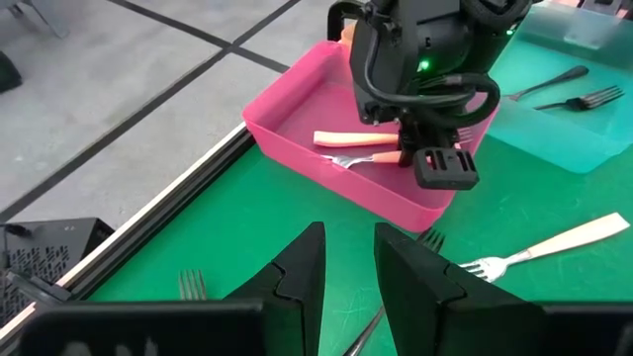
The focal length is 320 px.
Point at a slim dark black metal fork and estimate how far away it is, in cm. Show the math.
Location: (190, 277)
Edge pixels: (179, 285), (204, 285)
Size in pixels = 204 - 179 = 25 px
True size ≈ 2.7 cm
Depth = focal length * true size / size in pixels = 320 * 2.7 / 25 = 34.6 cm
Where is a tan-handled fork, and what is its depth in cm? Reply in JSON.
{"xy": [489, 267], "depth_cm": 32.4}
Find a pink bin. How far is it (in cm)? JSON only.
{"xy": [307, 104], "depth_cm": 47.2}
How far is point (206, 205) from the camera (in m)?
0.389
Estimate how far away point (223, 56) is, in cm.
199.3
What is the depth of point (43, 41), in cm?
222.5
